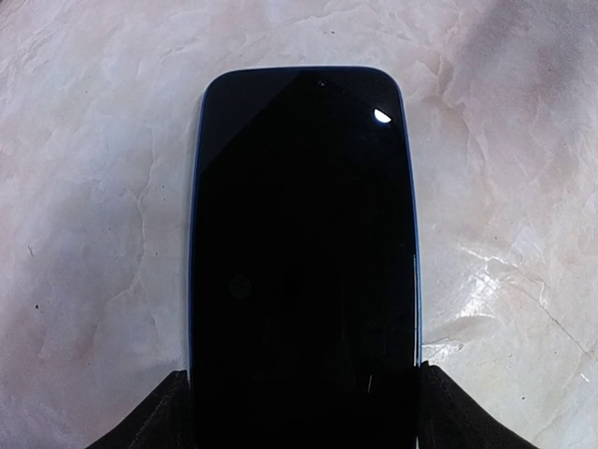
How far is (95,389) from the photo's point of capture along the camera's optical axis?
9.6 centimetres

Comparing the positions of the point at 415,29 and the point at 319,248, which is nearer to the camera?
the point at 319,248

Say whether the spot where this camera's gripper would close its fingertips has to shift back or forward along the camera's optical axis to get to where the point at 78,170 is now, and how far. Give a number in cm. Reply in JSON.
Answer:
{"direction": "forward", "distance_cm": 1.9}

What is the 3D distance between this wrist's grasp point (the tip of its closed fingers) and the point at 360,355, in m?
0.021

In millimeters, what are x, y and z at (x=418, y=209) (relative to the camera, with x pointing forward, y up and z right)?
(110, 6, 41)

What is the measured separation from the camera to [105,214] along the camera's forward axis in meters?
0.109

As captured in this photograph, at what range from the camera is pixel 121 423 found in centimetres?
6.1

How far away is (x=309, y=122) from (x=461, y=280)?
7.5 centimetres

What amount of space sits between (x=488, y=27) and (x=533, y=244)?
113 millimetres

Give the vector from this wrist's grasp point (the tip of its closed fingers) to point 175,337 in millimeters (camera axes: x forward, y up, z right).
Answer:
(6, 13, -43)

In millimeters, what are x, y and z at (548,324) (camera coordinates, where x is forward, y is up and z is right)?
(100, -39, 98)

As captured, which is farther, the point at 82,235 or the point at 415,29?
the point at 415,29

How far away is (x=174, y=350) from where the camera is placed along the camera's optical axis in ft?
0.327

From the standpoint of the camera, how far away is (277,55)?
0.405 feet

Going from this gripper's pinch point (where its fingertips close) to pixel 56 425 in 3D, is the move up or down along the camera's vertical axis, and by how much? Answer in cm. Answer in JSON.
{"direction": "down", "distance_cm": 3.1}

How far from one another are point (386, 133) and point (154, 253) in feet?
0.293

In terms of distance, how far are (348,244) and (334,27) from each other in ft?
0.318

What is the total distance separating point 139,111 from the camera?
0.388 feet

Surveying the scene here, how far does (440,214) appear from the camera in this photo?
0.359 feet

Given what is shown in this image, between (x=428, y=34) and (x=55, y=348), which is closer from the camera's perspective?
(x=55, y=348)

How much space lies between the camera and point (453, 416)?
0.217ft

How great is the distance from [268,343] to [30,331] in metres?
0.102

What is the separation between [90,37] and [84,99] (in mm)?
44

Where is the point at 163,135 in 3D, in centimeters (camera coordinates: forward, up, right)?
(11.6, 3.4, -5.2)

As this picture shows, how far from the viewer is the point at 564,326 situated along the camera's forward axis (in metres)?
0.100
